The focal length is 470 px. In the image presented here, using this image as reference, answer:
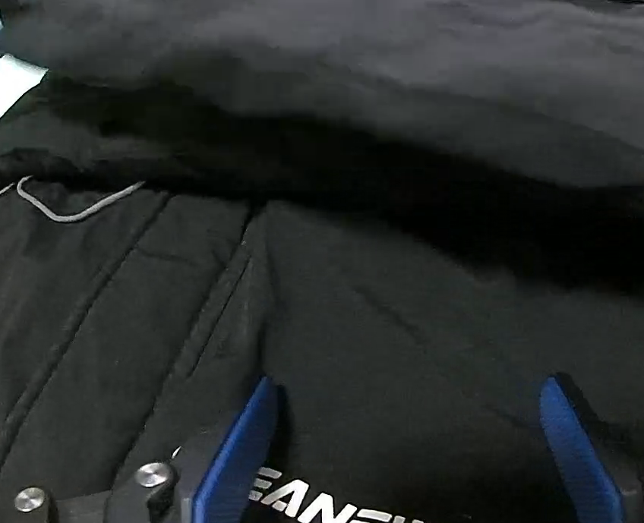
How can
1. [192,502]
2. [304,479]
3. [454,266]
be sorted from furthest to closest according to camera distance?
1. [454,266]
2. [304,479]
3. [192,502]

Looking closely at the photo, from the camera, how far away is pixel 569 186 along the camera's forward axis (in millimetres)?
109

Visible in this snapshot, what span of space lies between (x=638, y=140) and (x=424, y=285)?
0.247 ft

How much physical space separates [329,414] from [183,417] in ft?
0.14

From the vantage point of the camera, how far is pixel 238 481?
86mm

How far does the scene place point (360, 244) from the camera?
0.515ft

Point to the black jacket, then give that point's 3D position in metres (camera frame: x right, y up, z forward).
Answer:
[413, 285], at (0.028, -0.007, 0.143)

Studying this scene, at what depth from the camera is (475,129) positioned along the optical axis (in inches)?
4.46

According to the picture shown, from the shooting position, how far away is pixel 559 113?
103mm

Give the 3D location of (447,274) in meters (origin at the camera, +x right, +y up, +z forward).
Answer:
(0.038, -0.004, 0.142)

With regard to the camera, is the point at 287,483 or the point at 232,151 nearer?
the point at 287,483

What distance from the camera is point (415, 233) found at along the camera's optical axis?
155mm

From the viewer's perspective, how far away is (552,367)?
0.375 ft

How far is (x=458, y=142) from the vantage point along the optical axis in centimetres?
11.7

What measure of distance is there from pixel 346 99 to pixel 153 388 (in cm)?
10.4

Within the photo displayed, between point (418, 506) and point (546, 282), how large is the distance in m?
0.08

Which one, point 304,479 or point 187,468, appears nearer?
point 187,468

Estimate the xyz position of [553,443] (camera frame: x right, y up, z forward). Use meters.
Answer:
(0.051, -0.042, 0.093)
